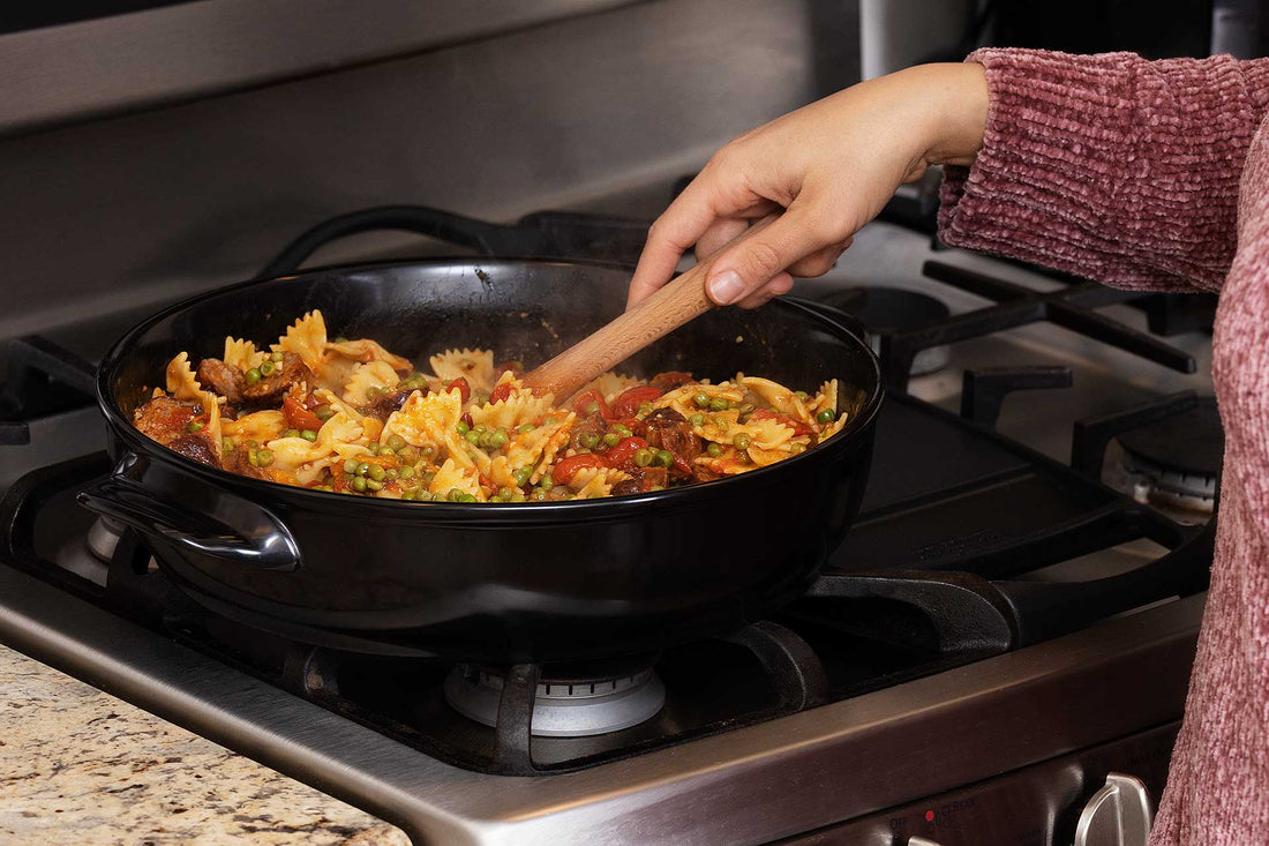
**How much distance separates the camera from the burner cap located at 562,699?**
It's about 86.0 cm away.

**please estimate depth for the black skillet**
The depth is 77.6 cm.

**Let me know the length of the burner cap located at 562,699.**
It's about 8.4 cm long.

